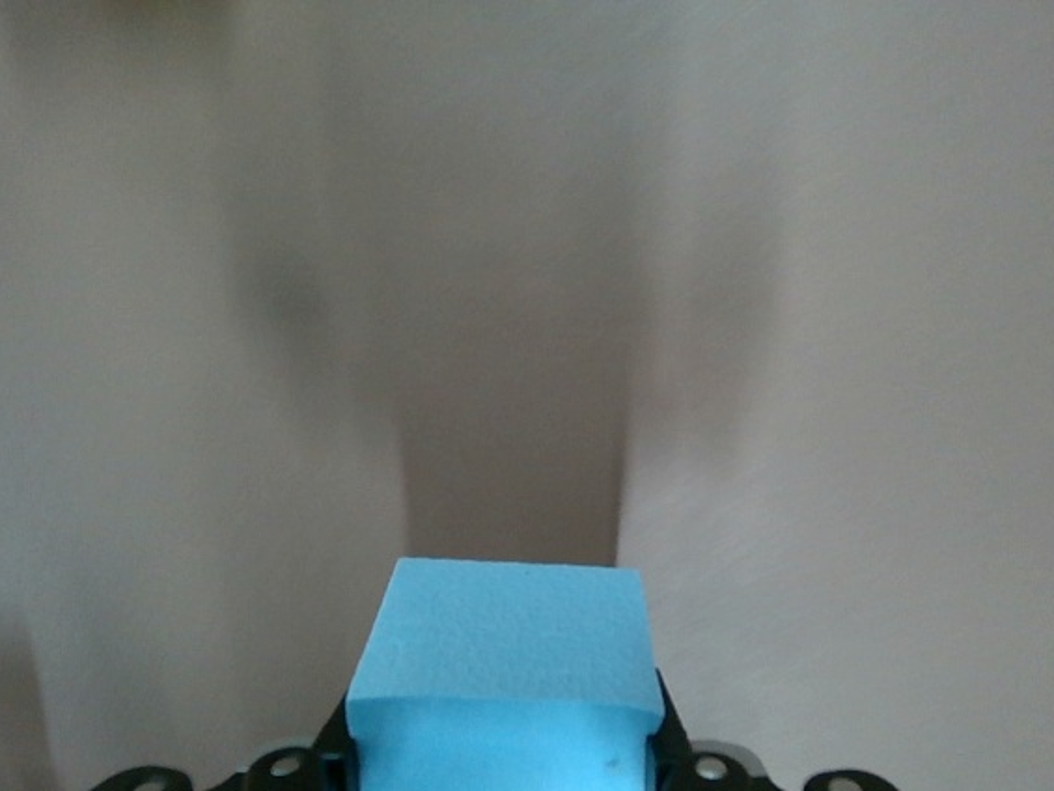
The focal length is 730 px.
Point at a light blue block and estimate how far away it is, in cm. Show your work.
Location: (506, 700)
Edge pixels: (349, 727), (653, 730)
Span in the image = √((653 - 349)² + (730 - 727)²) = 304 px
Actual span ≈ 5.3 cm
Depth = focal length · actual span / span in the image = 730 · 5.3 / 304 = 12.7 cm
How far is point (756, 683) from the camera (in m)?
0.22
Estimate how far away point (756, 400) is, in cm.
19.6
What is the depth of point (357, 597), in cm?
22.5
